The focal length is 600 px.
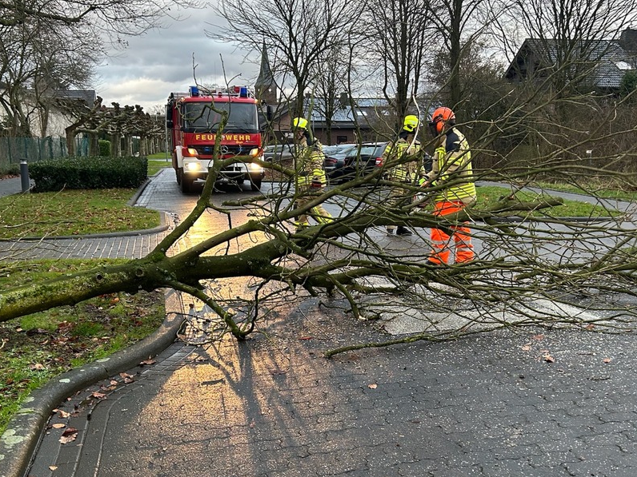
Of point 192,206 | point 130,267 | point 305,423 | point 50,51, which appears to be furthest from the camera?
point 50,51

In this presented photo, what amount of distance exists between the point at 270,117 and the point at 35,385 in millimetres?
2915

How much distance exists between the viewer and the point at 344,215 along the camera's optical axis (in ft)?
18.0

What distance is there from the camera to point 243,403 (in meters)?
3.78

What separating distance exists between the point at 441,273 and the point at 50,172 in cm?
1652

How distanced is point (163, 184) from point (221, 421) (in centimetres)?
2061

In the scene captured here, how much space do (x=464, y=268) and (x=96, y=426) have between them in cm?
284

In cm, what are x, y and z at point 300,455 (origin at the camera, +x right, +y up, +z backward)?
(-9, -115, -310)

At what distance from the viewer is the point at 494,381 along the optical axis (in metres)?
3.97

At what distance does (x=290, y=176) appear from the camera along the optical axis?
519cm

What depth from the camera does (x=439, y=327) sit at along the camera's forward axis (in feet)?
17.0

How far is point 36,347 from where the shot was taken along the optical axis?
4662mm

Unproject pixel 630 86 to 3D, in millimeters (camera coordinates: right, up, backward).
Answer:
(13314, 6467, -24979)

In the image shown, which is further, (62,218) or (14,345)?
(62,218)

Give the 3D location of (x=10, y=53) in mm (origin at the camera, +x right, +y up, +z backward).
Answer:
(-16559, 9907, -33741)

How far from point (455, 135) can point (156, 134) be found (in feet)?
175

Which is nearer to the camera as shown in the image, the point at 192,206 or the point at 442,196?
the point at 442,196

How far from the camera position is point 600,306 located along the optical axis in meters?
5.83

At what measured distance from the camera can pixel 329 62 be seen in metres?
5.61

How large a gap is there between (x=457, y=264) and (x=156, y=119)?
53986 millimetres

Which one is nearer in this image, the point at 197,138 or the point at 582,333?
the point at 582,333

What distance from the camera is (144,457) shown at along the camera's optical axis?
10.4 feet

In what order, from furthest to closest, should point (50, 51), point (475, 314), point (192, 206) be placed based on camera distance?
point (50, 51) → point (192, 206) → point (475, 314)
